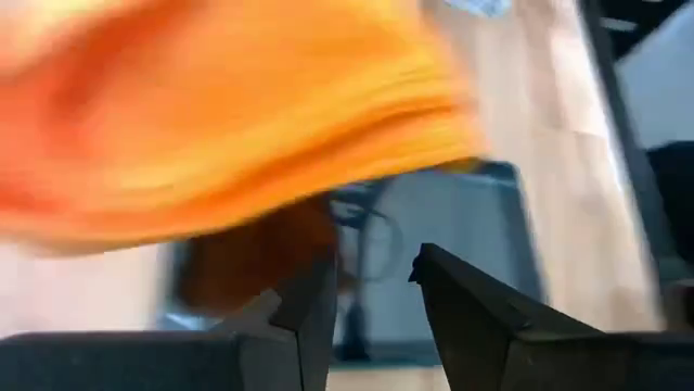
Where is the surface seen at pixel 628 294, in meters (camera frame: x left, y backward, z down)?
(-0.150, -0.187, 0.051)

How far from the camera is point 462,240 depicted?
0.188 meters

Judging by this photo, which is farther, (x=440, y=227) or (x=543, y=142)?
(x=543, y=142)

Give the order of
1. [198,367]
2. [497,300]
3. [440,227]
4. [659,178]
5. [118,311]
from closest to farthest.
[198,367] → [497,300] → [118,311] → [440,227] → [659,178]

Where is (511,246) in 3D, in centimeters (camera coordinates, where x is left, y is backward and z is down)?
(-8.8, -19.0, 2.5)

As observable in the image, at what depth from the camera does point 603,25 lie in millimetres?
270

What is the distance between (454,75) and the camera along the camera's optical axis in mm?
234

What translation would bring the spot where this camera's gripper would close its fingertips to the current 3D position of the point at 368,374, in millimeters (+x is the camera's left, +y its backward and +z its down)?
(2, -49, 60)

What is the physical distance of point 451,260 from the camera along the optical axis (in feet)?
0.300

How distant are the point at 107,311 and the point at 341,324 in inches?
4.11

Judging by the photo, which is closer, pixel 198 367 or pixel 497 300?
pixel 198 367

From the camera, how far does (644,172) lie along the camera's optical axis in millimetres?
220

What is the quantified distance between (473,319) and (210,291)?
0.127m

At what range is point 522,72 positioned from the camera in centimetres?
24.3

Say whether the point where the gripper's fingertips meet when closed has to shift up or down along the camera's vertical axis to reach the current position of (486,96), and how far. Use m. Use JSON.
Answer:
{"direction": "up", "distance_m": 0.087}

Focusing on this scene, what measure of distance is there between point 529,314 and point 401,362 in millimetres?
109

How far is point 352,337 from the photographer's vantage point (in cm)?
16.0

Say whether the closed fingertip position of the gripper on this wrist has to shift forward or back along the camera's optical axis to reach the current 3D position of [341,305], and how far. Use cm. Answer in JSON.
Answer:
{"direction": "forward", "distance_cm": 5.5}

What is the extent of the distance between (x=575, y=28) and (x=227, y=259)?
0.298 metres

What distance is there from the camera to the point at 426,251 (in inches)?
3.93

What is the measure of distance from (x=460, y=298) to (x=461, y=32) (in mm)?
232

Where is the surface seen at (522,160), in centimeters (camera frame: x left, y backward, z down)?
(-10.5, -21.4, -2.4)

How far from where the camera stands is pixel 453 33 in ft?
0.820

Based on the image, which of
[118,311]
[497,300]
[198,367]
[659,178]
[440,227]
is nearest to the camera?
[198,367]

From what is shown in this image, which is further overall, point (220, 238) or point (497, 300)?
point (220, 238)

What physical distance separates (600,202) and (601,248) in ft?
0.096

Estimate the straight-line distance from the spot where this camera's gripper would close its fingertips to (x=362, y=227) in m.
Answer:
0.073
